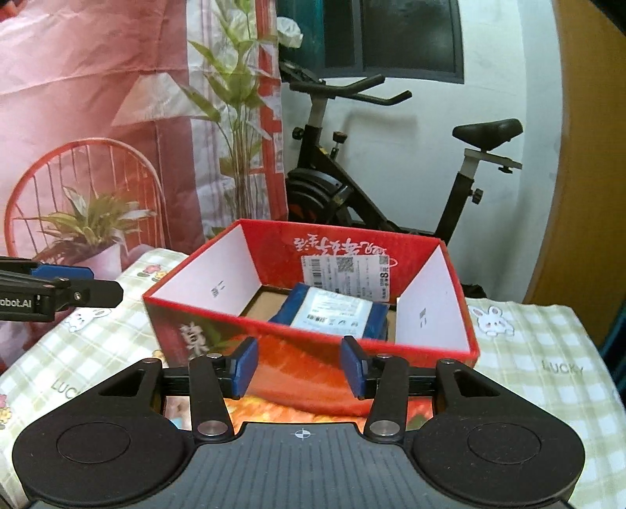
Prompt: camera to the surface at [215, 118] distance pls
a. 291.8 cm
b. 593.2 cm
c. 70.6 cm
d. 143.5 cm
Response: c

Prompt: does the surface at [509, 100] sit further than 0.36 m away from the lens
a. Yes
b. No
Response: a

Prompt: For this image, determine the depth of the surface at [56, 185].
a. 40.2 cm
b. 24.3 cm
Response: a

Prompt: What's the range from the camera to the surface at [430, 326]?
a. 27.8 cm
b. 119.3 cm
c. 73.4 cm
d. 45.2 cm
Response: a

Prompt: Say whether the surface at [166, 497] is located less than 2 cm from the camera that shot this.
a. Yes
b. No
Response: b

